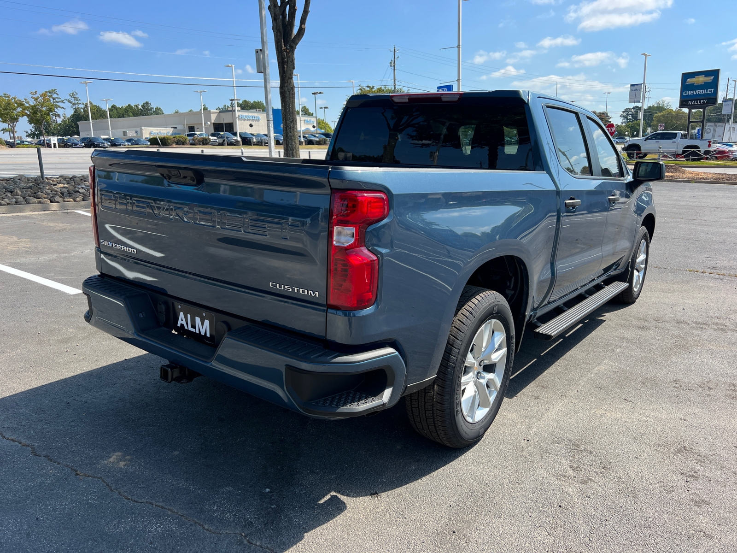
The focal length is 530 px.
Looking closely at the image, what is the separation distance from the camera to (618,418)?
134 inches

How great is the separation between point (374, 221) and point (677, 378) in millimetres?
3102

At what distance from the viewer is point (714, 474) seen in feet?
9.19

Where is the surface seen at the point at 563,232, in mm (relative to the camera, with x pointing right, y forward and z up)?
(1326, 3645, 303)

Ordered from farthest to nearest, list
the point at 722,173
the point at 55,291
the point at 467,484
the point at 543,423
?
the point at 722,173, the point at 55,291, the point at 543,423, the point at 467,484

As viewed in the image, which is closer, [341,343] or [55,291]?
[341,343]

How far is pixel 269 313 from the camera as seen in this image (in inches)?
93.7

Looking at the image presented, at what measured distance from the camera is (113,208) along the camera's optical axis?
3049 millimetres

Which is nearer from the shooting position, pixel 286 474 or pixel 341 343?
pixel 341 343

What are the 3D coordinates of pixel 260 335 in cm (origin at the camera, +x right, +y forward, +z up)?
(-48, 236, -26)

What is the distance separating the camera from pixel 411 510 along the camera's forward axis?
8.20 ft

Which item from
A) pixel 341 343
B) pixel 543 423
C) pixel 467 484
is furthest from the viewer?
pixel 543 423

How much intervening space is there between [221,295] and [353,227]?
32.7 inches

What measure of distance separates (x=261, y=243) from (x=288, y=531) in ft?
4.15

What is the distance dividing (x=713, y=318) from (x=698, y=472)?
3134mm

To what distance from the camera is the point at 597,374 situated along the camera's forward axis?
13.3ft

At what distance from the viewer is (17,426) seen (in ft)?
10.3

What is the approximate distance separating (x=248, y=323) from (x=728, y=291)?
618 cm

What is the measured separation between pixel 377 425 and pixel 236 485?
0.95 meters

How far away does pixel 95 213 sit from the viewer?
3238 mm

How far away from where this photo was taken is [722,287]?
651 cm

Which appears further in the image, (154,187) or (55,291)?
(55,291)

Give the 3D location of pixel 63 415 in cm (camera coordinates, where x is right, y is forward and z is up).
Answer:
(-188, 329, -85)
